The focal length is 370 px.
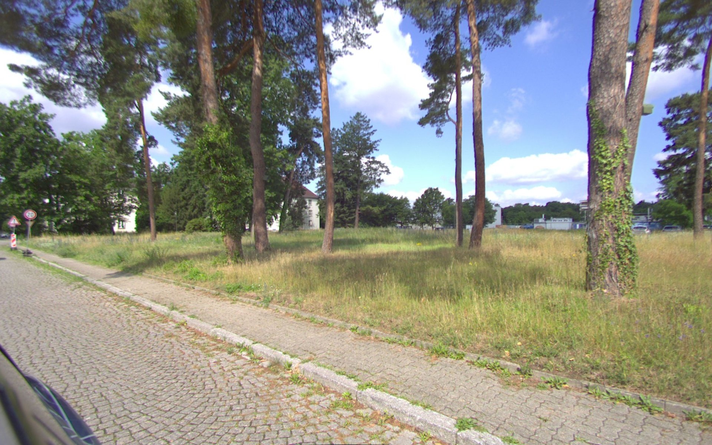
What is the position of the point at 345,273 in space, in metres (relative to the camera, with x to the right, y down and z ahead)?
(-0.14, 1.30, 9.37)

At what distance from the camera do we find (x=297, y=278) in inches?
339

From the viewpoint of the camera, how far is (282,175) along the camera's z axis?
194ft

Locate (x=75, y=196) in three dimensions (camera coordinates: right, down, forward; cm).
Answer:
(-4108, -355, 5529)

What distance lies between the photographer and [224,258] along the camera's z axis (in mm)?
14944

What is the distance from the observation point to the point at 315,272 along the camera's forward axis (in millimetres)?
9444

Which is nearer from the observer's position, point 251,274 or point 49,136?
point 251,274

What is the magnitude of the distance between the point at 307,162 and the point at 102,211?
33.7 metres

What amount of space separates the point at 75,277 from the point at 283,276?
875 centimetres

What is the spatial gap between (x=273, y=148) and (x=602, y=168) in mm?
45981

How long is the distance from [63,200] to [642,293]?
199 feet

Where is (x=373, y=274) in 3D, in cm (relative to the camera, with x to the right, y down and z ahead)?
(59, 132, 939)

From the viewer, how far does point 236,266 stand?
37.4 ft

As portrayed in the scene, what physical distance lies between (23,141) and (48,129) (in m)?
3.94

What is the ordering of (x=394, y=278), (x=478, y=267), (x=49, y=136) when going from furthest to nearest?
(x=49, y=136) > (x=478, y=267) > (x=394, y=278)

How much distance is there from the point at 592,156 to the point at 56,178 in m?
59.6

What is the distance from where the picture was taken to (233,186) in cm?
1181

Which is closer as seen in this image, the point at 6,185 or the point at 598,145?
the point at 598,145

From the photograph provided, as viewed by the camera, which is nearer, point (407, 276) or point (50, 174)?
point (407, 276)

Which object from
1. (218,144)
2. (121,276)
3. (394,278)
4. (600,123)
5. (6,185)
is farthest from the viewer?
(6,185)

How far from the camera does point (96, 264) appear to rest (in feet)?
54.3

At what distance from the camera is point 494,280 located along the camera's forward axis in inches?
299

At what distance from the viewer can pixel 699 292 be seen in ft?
19.7
